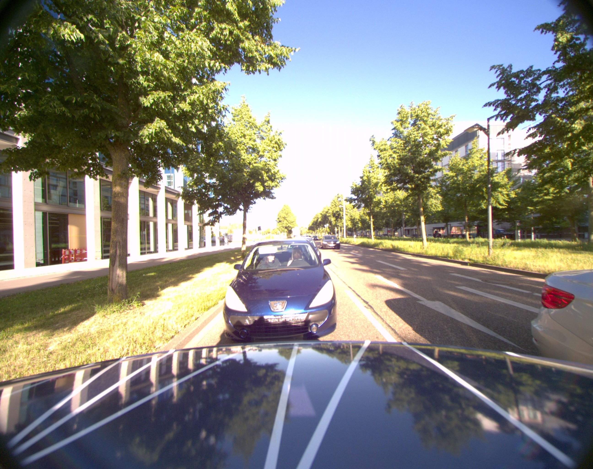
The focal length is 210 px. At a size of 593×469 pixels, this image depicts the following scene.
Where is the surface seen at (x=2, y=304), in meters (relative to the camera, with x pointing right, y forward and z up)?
(-8.31, 5.86, -1.88)

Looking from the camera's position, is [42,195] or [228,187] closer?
[228,187]

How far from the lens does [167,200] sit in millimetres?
27698

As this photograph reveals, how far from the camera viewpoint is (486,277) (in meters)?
7.26

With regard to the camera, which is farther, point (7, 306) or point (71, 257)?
point (71, 257)

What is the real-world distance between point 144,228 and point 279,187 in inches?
708

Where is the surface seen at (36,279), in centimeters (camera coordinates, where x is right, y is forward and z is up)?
(-1118, 889, -183)

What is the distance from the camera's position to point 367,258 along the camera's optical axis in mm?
13450

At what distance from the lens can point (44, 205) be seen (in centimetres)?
1353

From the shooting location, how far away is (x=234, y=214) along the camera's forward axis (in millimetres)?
16878

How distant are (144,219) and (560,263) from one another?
29.8 m

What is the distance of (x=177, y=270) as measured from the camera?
34.4 ft

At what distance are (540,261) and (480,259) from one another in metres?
2.30

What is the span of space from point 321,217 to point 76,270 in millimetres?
55718

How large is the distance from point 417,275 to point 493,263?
134 inches

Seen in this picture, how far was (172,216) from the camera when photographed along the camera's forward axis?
97.6 feet

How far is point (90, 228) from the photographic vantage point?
14678mm

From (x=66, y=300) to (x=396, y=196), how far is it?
45.6 meters

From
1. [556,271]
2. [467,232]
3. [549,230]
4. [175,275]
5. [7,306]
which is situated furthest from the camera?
[549,230]

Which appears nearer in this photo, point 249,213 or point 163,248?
point 249,213

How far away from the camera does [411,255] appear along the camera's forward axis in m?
13.6

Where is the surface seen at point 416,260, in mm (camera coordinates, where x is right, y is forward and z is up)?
(6947, 12174, -1370)

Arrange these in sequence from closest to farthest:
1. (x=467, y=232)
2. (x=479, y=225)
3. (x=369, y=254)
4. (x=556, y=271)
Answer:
(x=556, y=271), (x=369, y=254), (x=467, y=232), (x=479, y=225)
